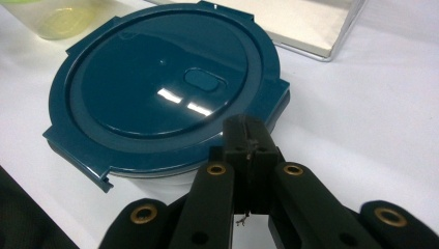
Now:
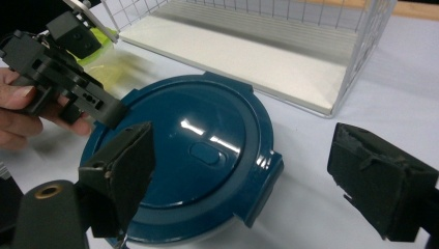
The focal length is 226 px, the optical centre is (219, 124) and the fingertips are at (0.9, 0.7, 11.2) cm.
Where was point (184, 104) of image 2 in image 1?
[175, 31]
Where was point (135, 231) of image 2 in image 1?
[121, 161]
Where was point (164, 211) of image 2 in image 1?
[153, 140]
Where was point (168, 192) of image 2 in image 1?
[160, 120]
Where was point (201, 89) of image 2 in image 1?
[195, 18]
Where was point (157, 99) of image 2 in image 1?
[144, 26]
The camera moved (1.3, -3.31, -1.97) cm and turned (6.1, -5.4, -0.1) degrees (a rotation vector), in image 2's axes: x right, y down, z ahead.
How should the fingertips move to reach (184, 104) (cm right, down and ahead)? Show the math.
In image 1: (175, 31)
Lens distortion: small
Corrected for the turn = (175, 31) rotated by (-6.1, 5.4, 0.1) degrees = (198, 59)
Disparity in y = 59 - 104 = -45 px
Pixels from centre = 59 - 124 = -65 px
Depth = (focal length · move down - pixels from centre · move ahead) / disparity = (226 · (-3.31) - (-65) · (-1.97)) / (-45) = (-748.06 - 128.05) / (-45) = -876.11 / (-45) = 19.5 cm
Right of the camera = (x - centre x) · depth / focal length = (184 - 219) · 19.5 / 226 = -3.0 cm
Down from the camera = (y - centre y) · depth / focal length = (104 - 124) · 19.5 / 226 = -1.7 cm
Offset = (right, down, depth) - fingertips = (-3.0, -1.7, 19.5) - (0.9, 0.7, 11.2) = (-3.9, -2.4, 8.3) cm
Between the fingers? no
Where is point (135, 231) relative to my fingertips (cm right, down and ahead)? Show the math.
In image 1: (121, 161)
Lens distortion: small
Corrected for the turn = (121, 161) rotated by (-6.1, 5.4, 0.1) degrees = (143, 184)
Disparity in y = 184 - 231 = -47 px
Pixels from centre = 184 - 124 = 60 px
Depth = (focal length · move down - pixels from centre · move ahead) / disparity = (226 · (-3.31) - 60 · (-1.97)) / (-47) = (-748.06 - (-118.2)) / (-47) = -629.86 / (-47) = 13.4 cm
Right of the camera = (x - centre x) · depth / focal length = (135 - 219) · 13.4 / 226 = -5.0 cm
Down from the camera = (y - centre y) · depth / focal length = (231 - 124) · 13.4 / 226 = 6.3 cm
Offset = (right, down, depth) - fingertips = (-5.0, 6.3, 13.4) - (0.9, 0.7, 11.2) = (-5.9, 5.6, 2.2) cm
Between the fingers? no
